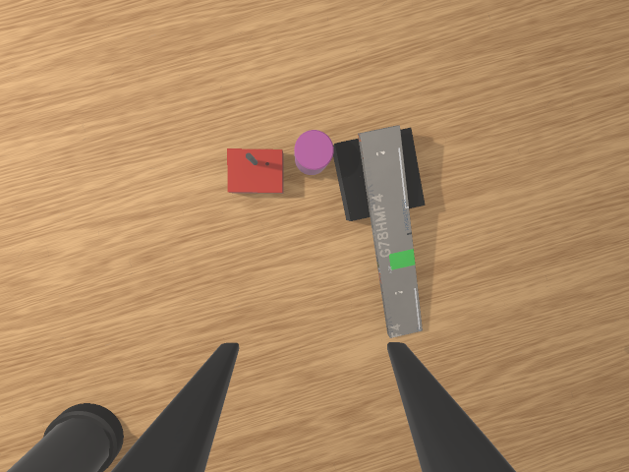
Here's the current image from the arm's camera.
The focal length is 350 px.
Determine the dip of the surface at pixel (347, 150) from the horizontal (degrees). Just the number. 0
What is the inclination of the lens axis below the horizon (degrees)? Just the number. 84
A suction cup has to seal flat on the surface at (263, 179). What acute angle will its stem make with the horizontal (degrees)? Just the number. 90
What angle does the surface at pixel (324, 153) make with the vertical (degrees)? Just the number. 90
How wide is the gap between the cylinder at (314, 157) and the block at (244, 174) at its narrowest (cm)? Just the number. 1.4
